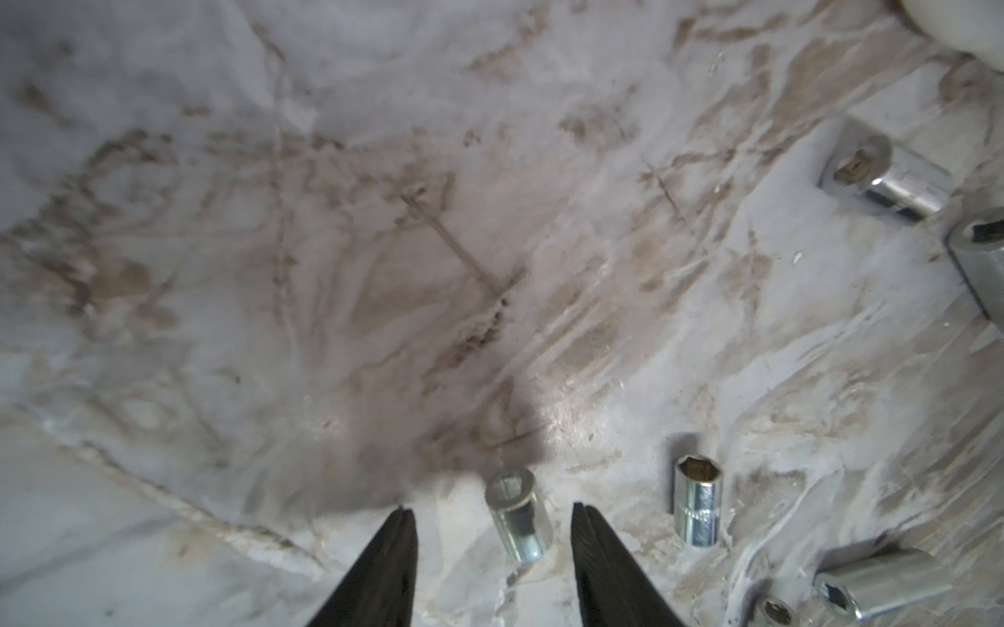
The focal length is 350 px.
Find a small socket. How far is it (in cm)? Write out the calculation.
Pixel: (519, 516)
Edges: (494, 524), (541, 510)
Apparent size = √((541 - 494)² + (524 - 510)²) = 49 px
Physical size ≈ 1.4 cm
Distance from the camera = focal length · physical size / apparent size = 350 · 1.4 / 49 = 10.0 cm
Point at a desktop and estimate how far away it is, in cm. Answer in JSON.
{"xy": [327, 243], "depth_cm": 8.1}
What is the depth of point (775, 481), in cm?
12.9
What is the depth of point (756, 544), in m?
0.137
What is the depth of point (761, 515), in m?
0.133
